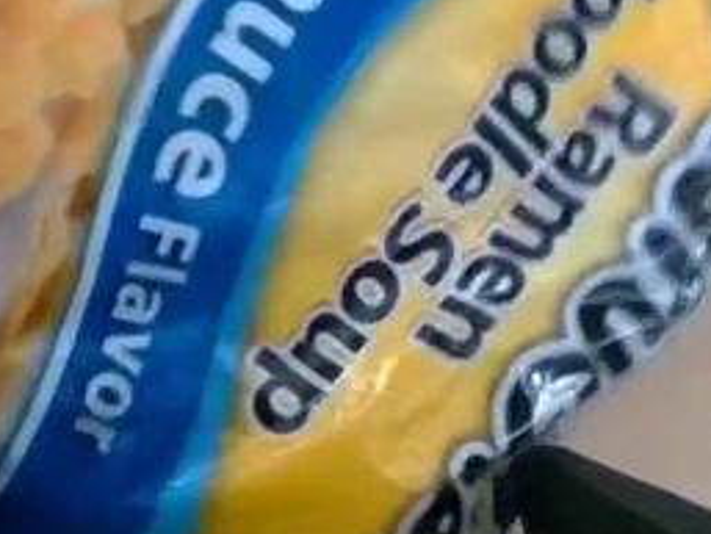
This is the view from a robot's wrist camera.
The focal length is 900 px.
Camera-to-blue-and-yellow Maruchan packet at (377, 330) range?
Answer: 0.091 meters
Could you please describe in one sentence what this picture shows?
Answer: The picture shows a close-up of a shiny yellow and blue packet of ramen noodle soup, with a dark gripper tip at the bottom right.
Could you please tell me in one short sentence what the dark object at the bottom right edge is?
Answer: It looks like the tip of a gripper finger.
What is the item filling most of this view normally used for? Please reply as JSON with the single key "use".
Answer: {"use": "making a quick meal of noodle soup"}
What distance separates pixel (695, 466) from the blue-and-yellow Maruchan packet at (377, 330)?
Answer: 0.073 meters
